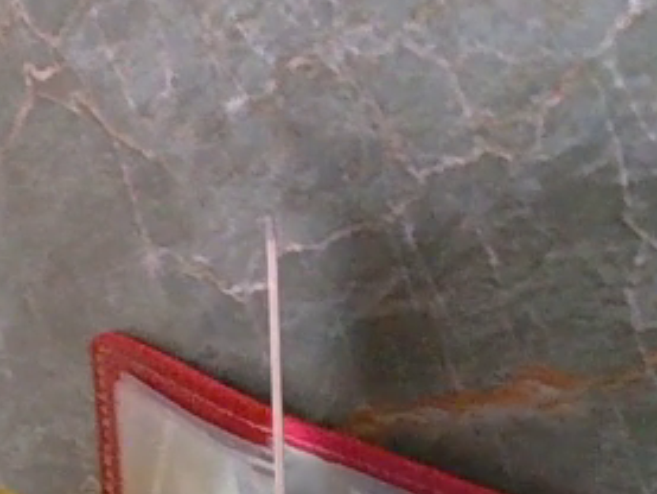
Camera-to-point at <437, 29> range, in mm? roughly 125 mm
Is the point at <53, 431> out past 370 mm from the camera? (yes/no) no
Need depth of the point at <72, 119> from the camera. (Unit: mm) roughly 190 mm
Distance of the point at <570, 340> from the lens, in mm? roughly 118 mm
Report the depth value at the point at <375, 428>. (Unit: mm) roughly 143 mm
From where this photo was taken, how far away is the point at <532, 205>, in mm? roughly 119 mm
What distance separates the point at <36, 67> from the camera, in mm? roughly 196 mm
